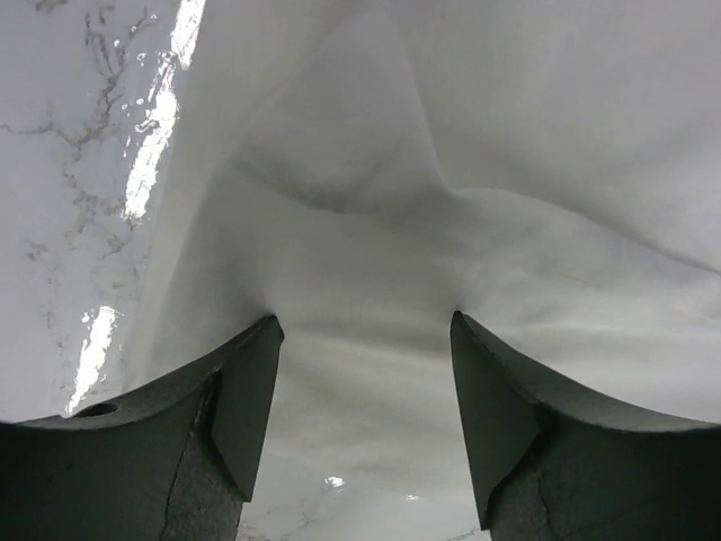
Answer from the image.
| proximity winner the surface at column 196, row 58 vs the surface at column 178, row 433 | surface at column 178, row 433 |
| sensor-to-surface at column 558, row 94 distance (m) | 0.128 |
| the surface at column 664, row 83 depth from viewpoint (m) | 0.131 |
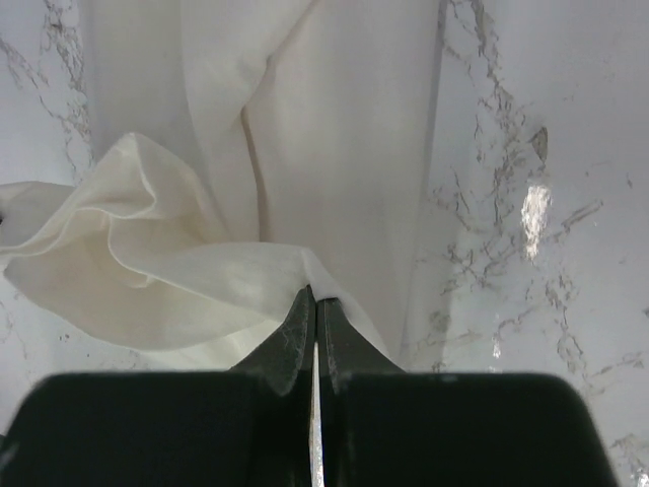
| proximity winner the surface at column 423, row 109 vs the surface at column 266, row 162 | surface at column 423, row 109 |
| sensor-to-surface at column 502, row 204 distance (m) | 0.194 |
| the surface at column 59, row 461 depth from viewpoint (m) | 0.030 |
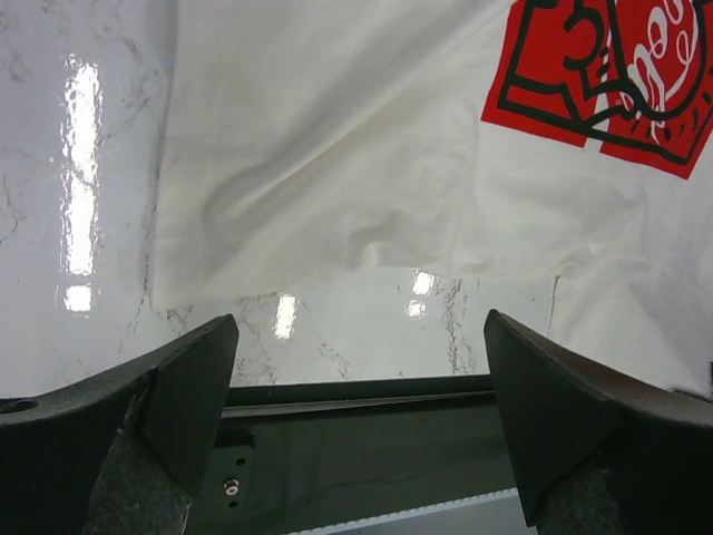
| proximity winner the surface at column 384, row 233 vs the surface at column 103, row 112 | surface at column 103, row 112 |
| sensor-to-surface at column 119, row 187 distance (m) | 0.228 |
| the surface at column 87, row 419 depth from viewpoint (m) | 0.069 |
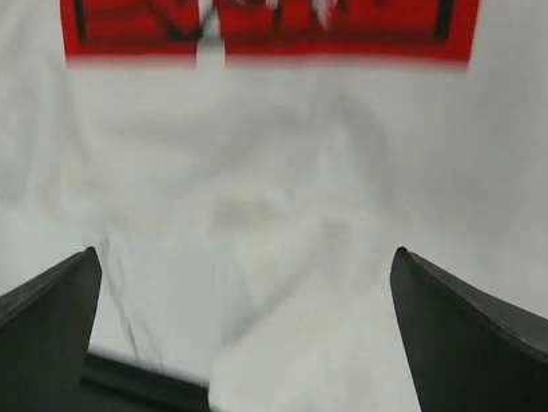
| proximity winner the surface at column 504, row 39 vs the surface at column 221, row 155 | surface at column 504, row 39 |
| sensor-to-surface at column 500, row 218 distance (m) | 0.263 |
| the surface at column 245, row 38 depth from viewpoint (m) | 0.297 |
